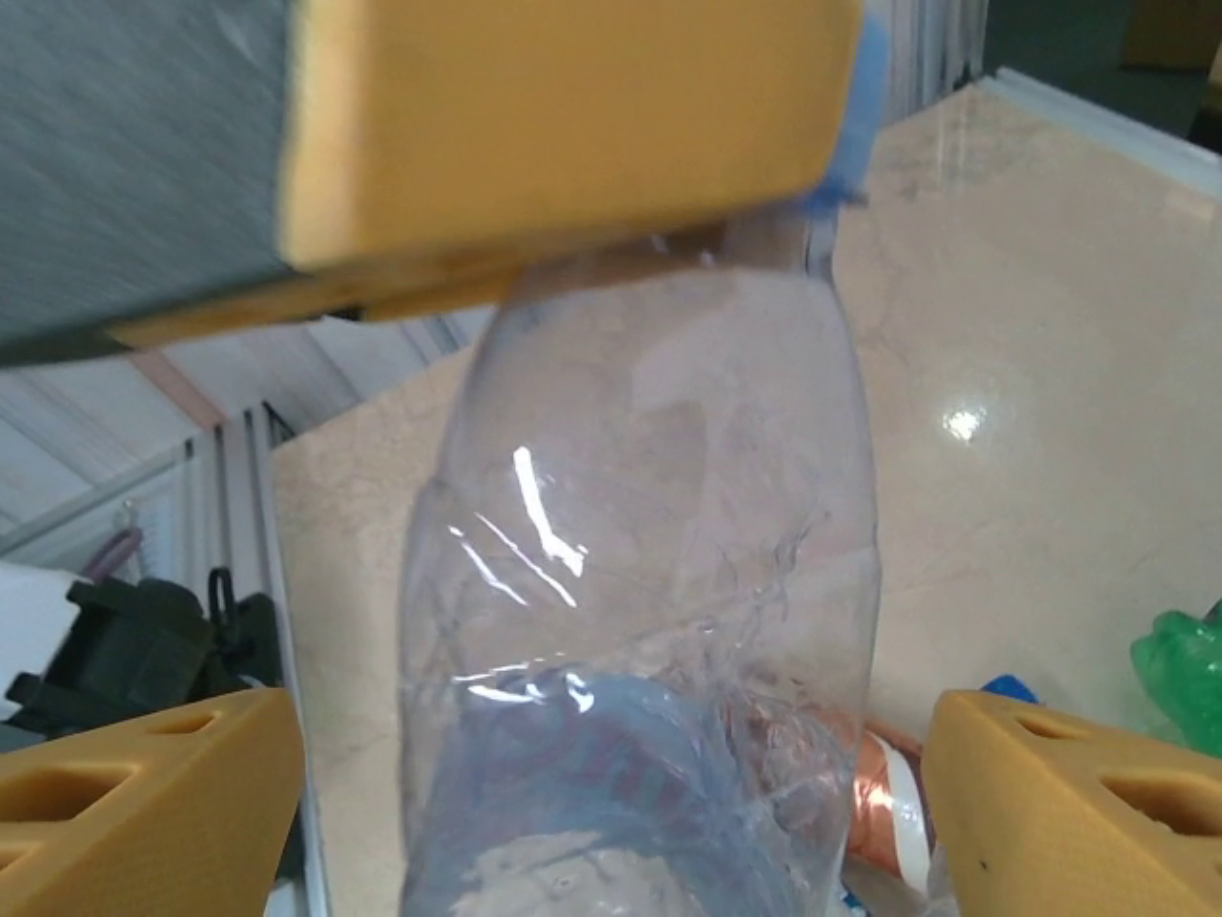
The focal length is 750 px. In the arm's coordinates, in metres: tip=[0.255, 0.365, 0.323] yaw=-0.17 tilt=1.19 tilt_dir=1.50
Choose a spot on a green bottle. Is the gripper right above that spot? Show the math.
Green bottle: at (1177, 660)
Where the gripper would land: (612, 725)
Error right in the image ≈ 0.180 m
Error up in the image ≈ 0.106 m
Image right, in the arm's axes = (cos(yaw), sin(yaw)) = (cos(-0.17), sin(-0.17)) = (0.986, -0.169)
Image up, in the arm's axes = (-sin(yaw), cos(yaw)) = (0.169, 0.986)
Move = error right × image right + error up × image up = 0.180 × (0.986, -0.169) + 0.106 × (0.169, 0.986) = (0.195, 0.074) m
New position = tip + move = (0.255, 0.365) + (0.195, 0.074) = (0.450, 0.439) m
Distance to move = √(0.195² + 0.074²) = 0.209 m
Lined up (within 0.02 m)? 0.209 ≥ 0.02, so no
